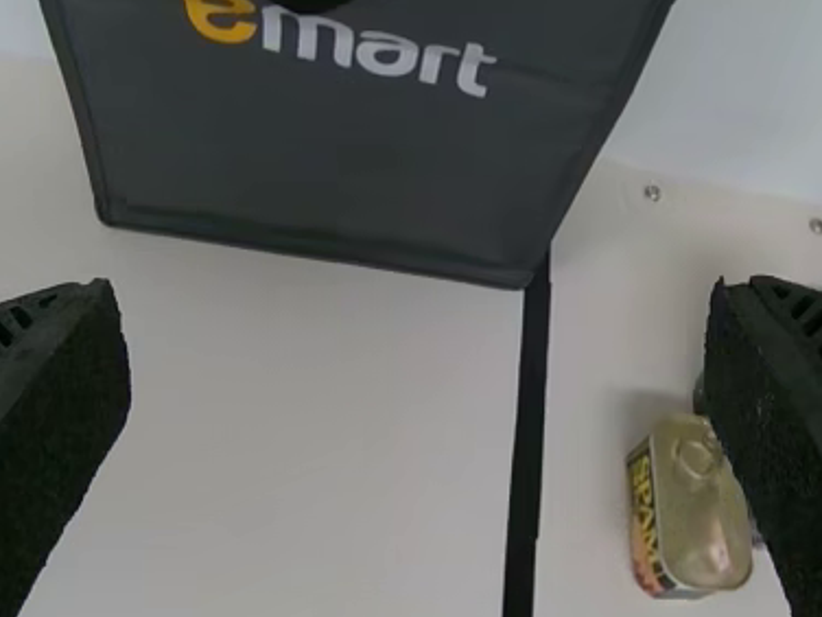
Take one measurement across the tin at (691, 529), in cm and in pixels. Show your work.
Real size: about 10.4 cm
Endpoints: (684, 413), (696, 597)
Size in pixels = sqrt((696 - 684)^2 + (597 - 413)^2) = 184 px
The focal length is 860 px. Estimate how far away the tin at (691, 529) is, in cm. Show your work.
Depth = focal length * real size / size in pixels = 860 * 10.4 / 184 = 48.6 cm
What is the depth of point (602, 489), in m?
0.537
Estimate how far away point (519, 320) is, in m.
0.588
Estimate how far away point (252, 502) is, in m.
0.491
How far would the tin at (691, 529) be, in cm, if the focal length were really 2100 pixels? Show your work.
Depth = focal length * real size / size in pixels = 2100 * 10.4 / 184 = 118.7 cm
